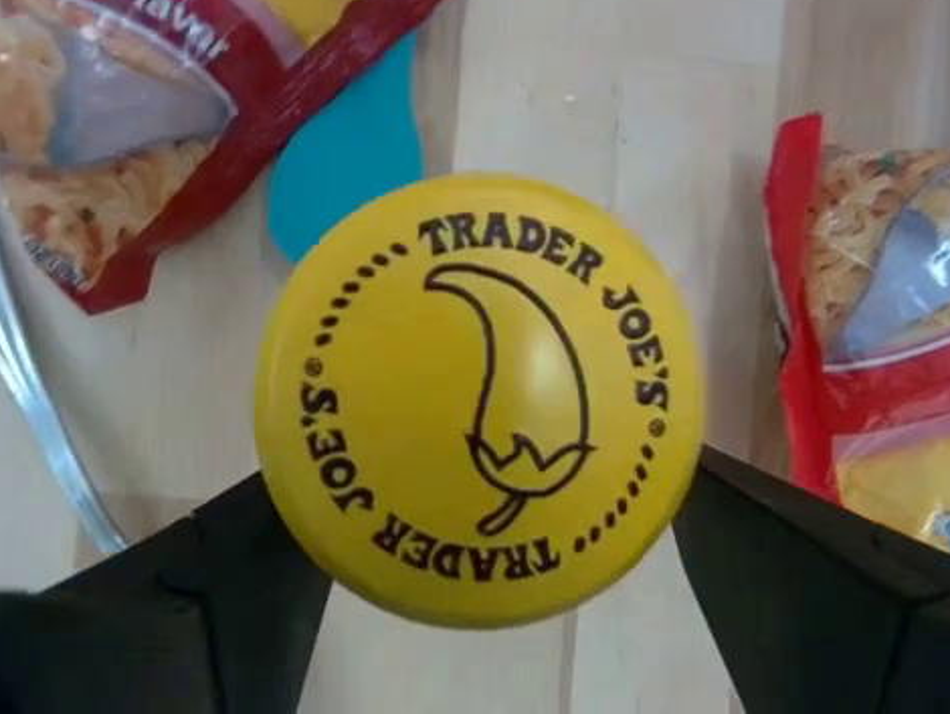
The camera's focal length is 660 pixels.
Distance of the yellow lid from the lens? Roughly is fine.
7 cm

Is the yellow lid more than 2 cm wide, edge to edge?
yes

